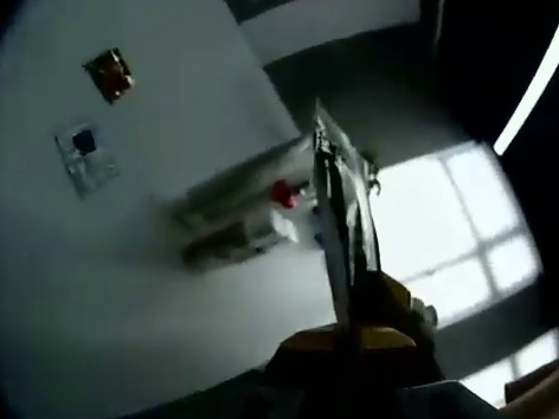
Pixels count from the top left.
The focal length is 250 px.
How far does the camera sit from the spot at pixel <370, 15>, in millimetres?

2044 millimetres

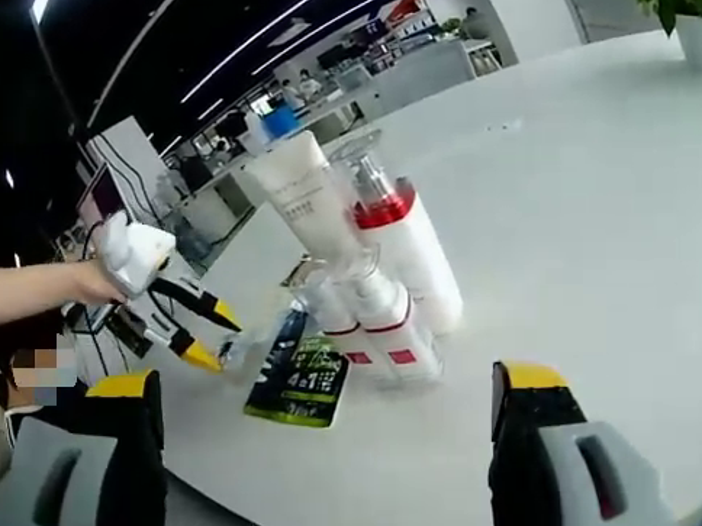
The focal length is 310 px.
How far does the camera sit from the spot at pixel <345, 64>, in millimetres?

3911 millimetres

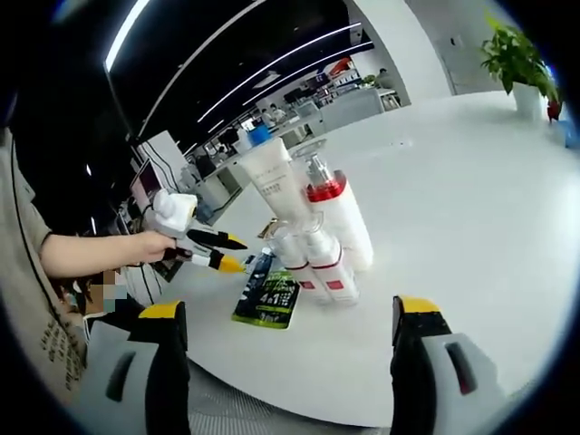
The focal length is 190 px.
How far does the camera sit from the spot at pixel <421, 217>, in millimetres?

231 millimetres

